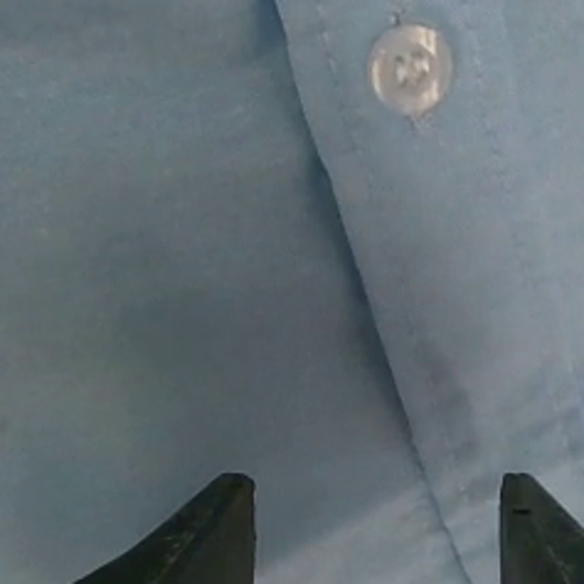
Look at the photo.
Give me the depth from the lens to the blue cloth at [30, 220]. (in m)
approx. 0.122 metres

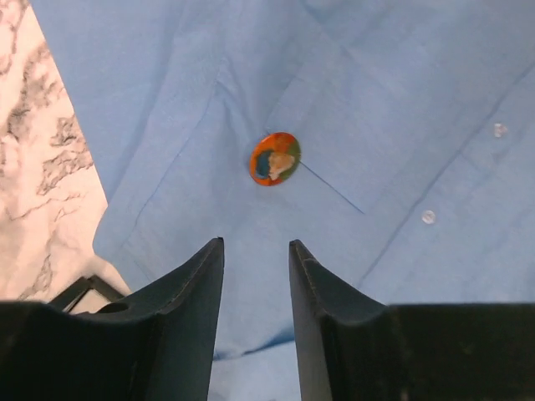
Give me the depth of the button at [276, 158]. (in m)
approx. 0.262 metres

